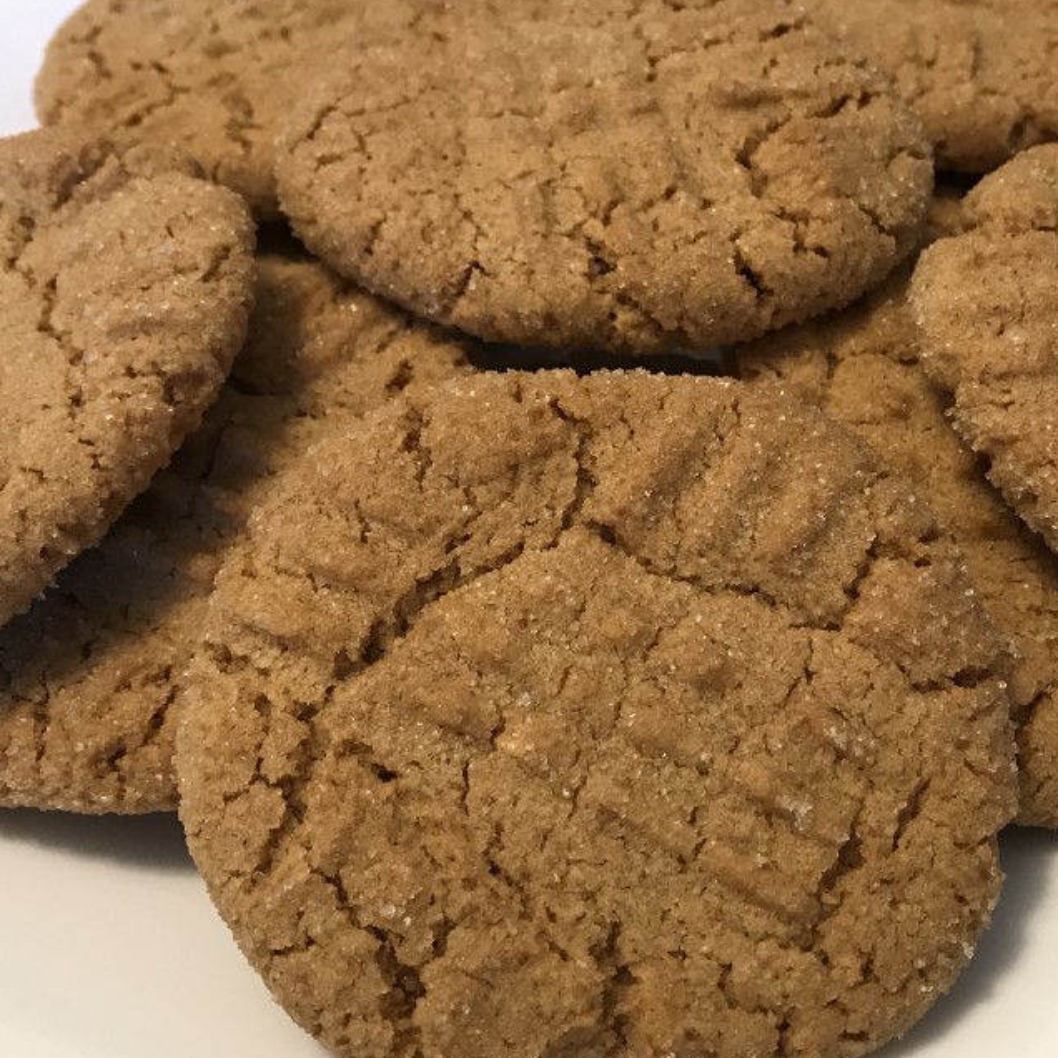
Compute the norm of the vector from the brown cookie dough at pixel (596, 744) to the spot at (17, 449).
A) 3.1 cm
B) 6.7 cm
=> B) 6.7 cm
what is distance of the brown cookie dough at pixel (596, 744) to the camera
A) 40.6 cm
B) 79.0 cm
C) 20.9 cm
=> C) 20.9 cm
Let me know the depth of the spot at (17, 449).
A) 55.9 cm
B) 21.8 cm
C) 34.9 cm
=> B) 21.8 cm
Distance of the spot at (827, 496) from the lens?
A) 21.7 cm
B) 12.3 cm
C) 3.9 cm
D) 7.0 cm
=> A) 21.7 cm
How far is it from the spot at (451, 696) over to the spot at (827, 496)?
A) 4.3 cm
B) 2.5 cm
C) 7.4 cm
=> A) 4.3 cm
